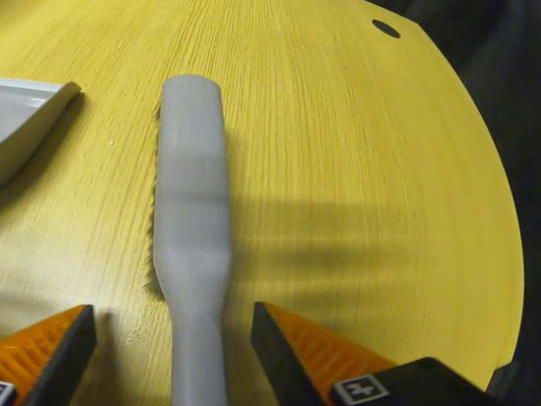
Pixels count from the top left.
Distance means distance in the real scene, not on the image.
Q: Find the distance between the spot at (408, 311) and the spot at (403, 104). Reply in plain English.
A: Close to 0.231 meters.
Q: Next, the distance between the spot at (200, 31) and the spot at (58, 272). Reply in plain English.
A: Somewhere around 0.270 meters.
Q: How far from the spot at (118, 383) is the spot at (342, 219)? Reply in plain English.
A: About 0.177 meters, straight-line.
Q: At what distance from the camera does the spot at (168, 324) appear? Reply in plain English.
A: I'd say 0.150 meters.
